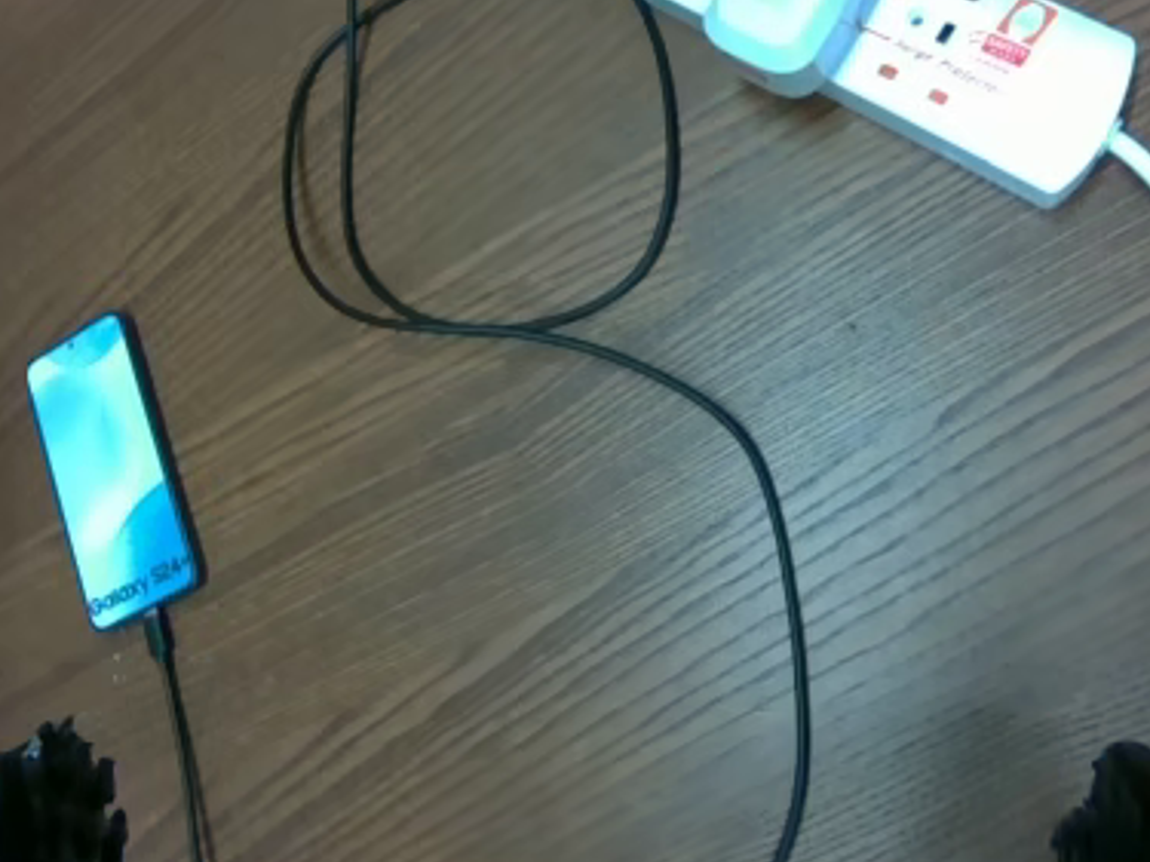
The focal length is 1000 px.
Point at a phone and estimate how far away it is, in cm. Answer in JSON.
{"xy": [121, 504], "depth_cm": 51.7}
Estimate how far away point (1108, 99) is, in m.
0.354
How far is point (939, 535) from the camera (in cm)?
38.6
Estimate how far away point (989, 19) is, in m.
0.371
